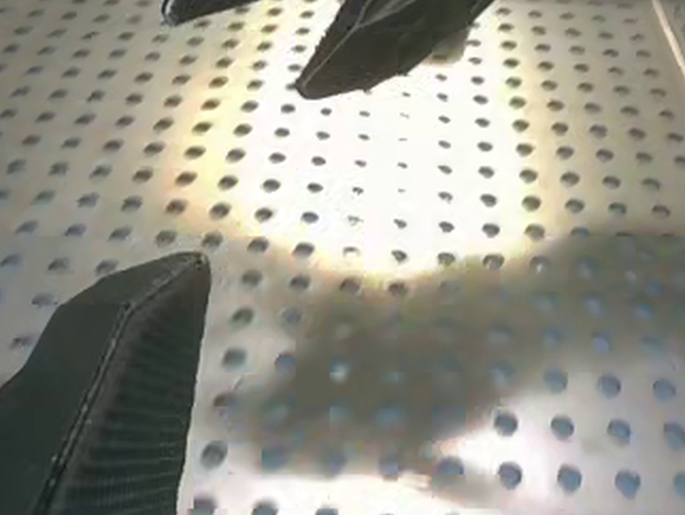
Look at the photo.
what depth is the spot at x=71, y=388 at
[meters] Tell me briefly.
Around 0.071 metres.
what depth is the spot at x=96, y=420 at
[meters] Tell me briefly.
Around 0.069 metres.
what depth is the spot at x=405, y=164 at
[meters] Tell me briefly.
Around 0.299 metres.
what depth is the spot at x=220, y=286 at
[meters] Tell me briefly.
Around 0.254 metres.
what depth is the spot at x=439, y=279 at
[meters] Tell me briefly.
Around 0.256 metres.
